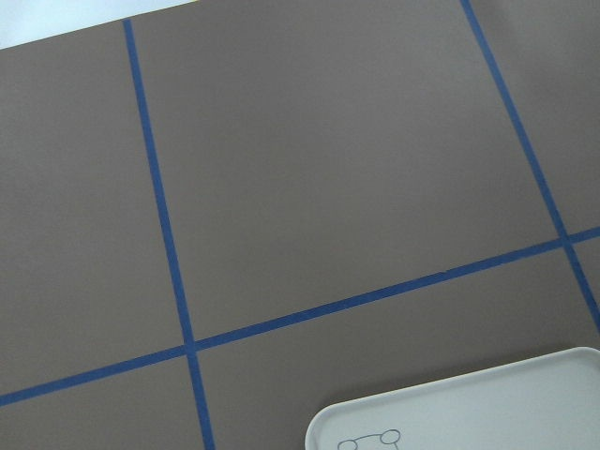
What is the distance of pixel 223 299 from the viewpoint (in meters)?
0.445

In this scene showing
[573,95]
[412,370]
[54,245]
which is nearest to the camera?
[412,370]

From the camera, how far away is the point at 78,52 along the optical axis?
0.515m

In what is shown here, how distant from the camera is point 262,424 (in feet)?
1.367

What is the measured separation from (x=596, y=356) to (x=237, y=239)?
14.69 inches

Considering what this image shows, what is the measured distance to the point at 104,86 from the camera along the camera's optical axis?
0.503 metres

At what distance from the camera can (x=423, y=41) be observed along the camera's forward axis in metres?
0.514

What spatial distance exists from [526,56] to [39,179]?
0.570m

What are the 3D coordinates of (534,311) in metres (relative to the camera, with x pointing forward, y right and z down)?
(0.439, 0.236, 0.085)

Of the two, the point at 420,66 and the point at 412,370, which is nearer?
the point at 412,370

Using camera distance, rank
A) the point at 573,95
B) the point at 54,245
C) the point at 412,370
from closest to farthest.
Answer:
the point at 412,370, the point at 54,245, the point at 573,95

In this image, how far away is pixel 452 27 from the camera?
20.39 inches

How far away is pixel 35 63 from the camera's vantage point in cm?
51.1

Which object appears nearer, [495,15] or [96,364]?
[96,364]

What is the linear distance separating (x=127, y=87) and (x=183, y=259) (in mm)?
215

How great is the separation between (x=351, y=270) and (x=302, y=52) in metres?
0.263

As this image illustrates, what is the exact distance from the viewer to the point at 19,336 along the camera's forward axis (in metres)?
0.438

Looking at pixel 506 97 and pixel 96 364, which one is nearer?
pixel 96 364

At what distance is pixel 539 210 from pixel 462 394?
0.209m

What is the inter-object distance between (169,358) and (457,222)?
0.326 meters

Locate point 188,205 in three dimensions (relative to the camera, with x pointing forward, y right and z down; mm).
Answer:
(469, -120, -23)

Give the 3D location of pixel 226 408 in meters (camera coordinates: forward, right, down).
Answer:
(0.421, -0.071, 0.174)

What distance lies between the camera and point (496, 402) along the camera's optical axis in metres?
0.416
